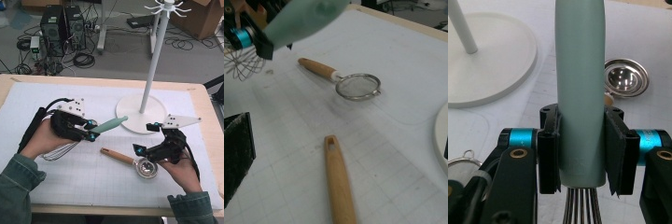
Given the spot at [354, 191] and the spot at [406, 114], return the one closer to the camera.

spot at [354, 191]

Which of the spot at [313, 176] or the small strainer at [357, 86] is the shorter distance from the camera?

spot at [313, 176]

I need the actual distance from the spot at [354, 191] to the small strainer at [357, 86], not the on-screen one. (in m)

0.167

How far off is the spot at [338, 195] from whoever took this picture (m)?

0.200

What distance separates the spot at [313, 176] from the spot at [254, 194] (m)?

0.072

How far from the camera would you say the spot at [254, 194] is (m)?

0.233

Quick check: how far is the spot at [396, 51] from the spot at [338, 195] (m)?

0.328

